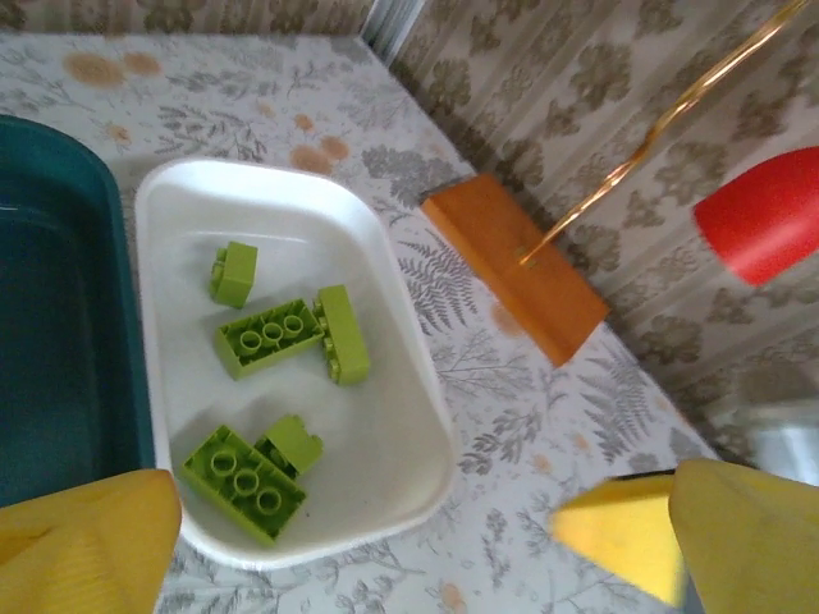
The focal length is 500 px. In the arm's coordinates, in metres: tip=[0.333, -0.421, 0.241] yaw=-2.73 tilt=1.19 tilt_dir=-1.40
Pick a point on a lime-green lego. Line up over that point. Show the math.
Lime-green lego: pixel (225, 470)
Going straight down, the gripper lands: below the picture
Offset right in the picture ≈ -0.007 m
Offset up in the picture ≈ 0.069 m
Picture right, in the arm's axes = (cos(yaw), sin(yaw)) = (cos(-2.73), sin(-2.73)) = (-0.916, -0.400)
Picture up, in the arm's axes = (-sin(yaw), cos(yaw)) = (0.400, -0.916)
Move = offset right × picture right + offset up × picture up = -0.007 × (-0.916, -0.400) + 0.069 × (0.400, -0.916) = (0.034, -0.060) m
Target = tip + move = (0.333, -0.421) + (0.034, -0.060) = (0.367, -0.481) m
Distance to move = √(0.034² + (-0.060)²) = 0.069 m
Already lined up (within 0.02 m)? 0.069 ≥ 0.02, so no
